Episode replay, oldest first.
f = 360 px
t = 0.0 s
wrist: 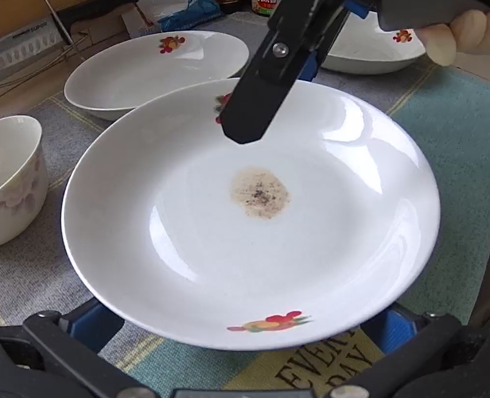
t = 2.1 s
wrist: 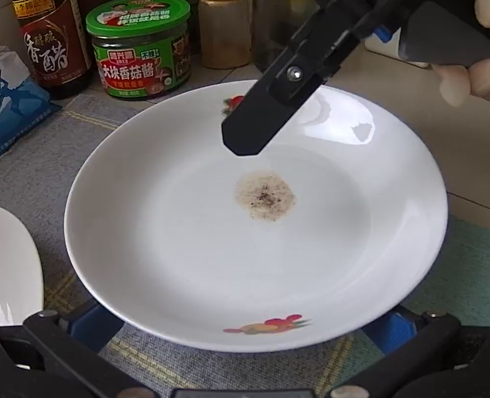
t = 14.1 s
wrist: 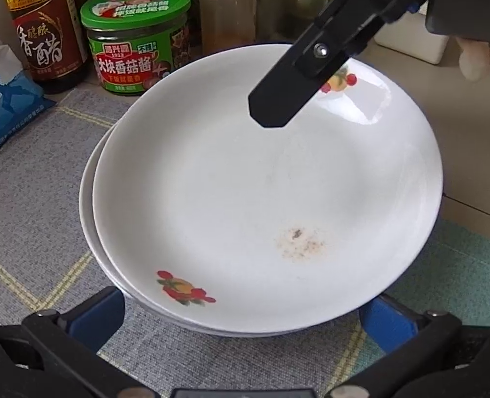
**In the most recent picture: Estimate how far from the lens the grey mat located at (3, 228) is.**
The depth is 212 millimeters.

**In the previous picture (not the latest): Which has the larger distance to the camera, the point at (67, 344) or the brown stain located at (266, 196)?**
the brown stain located at (266, 196)

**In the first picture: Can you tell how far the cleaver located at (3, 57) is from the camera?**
Looks like 316 millimeters.

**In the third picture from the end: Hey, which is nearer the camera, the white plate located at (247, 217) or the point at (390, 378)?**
The point at (390, 378).

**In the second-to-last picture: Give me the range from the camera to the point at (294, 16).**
Close to 307 millimeters.

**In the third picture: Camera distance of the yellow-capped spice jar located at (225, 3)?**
The yellow-capped spice jar located at (225, 3) sits about 303 millimeters away.

